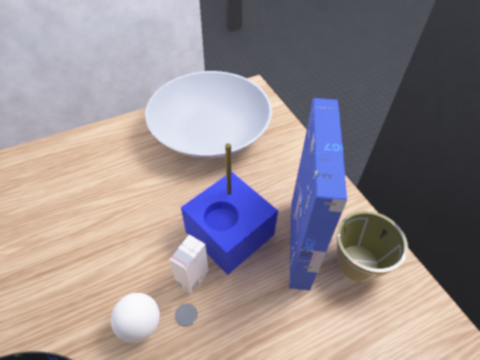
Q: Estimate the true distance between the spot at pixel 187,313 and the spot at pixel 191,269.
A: 4.8 centimeters
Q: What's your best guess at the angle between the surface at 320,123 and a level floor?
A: 1°
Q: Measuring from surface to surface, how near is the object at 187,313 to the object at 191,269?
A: 0.9 centimeters
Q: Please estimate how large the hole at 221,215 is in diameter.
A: 3.3 centimeters
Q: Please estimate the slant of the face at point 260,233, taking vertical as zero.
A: 0°
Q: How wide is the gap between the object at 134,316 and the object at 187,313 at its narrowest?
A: 1.6 centimeters
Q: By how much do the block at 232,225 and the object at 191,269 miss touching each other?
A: 1.1 centimeters
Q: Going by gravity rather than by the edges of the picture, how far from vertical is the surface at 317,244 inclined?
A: 0°
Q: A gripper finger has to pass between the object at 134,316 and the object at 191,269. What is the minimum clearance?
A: 2.7 centimeters
